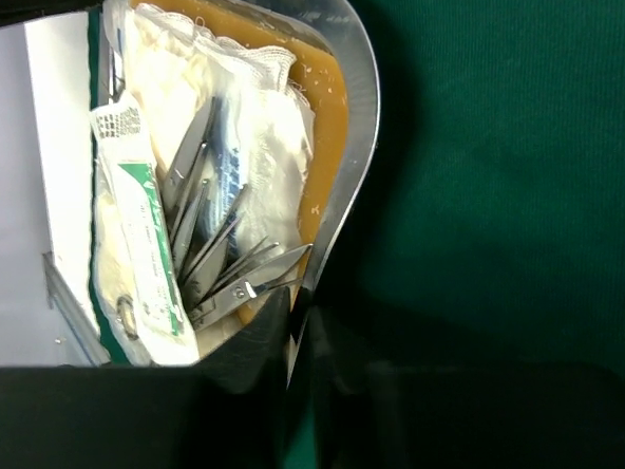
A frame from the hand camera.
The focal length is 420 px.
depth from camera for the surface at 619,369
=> 8.8 cm
